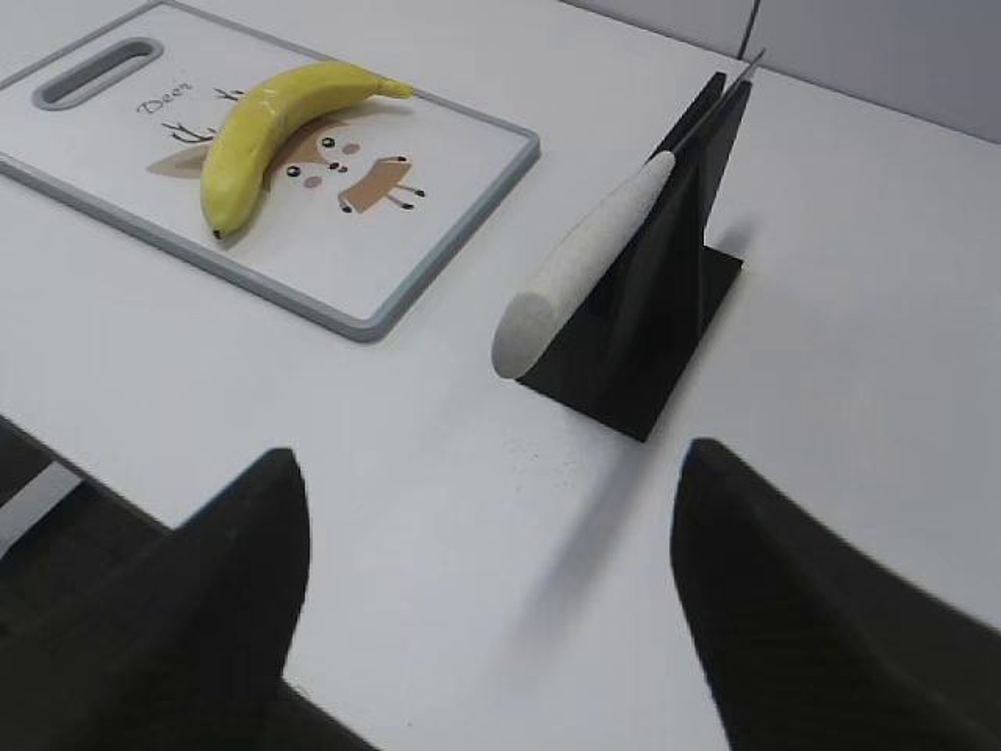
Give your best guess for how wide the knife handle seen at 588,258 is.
Around 20 millimetres
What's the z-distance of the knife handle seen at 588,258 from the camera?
Around 275 millimetres
